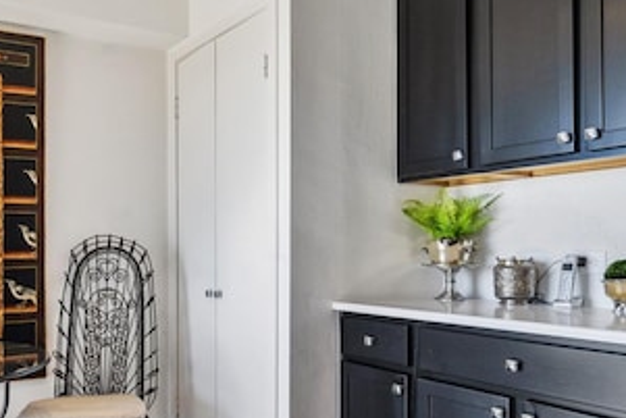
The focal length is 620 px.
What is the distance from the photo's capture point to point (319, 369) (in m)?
2.59

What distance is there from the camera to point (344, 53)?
277cm

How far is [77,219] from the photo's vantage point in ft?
10.2

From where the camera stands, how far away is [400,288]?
2.91 metres

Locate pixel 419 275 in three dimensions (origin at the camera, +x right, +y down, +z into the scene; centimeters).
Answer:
(47, 32, 299)

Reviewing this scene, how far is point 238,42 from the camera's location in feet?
9.56

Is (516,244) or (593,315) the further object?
(516,244)

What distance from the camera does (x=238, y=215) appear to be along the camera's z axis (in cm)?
283

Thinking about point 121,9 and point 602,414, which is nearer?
point 602,414

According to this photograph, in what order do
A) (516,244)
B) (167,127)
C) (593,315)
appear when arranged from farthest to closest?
(167,127) > (516,244) > (593,315)

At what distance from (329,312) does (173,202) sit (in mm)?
1196

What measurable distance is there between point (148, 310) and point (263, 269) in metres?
0.98

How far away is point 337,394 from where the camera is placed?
2.64 meters

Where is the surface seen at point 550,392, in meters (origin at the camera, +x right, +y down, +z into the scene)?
(0.69, 0.55, 1.96)

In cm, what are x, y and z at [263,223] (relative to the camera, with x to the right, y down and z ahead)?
(-22, 7, 266)

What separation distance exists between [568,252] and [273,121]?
1.28 m

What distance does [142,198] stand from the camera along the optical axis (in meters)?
3.33

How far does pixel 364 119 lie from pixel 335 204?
0.41m

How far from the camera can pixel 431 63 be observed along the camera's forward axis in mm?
2823

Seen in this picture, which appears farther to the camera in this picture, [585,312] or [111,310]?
[111,310]

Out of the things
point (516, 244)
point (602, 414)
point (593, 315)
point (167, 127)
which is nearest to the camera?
point (602, 414)

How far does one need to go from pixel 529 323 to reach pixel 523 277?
2.14 ft

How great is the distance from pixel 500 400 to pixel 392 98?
142 cm
